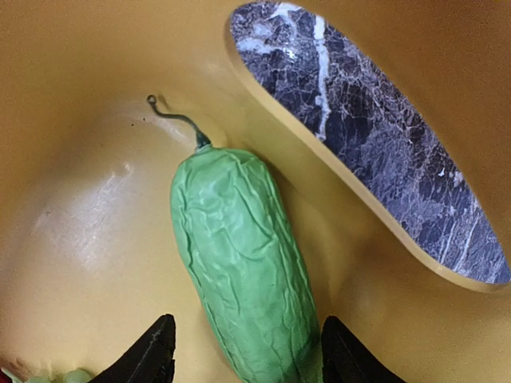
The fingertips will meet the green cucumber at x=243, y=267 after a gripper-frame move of 0.2cm to the left, 3.3cm up and 0.1cm back.
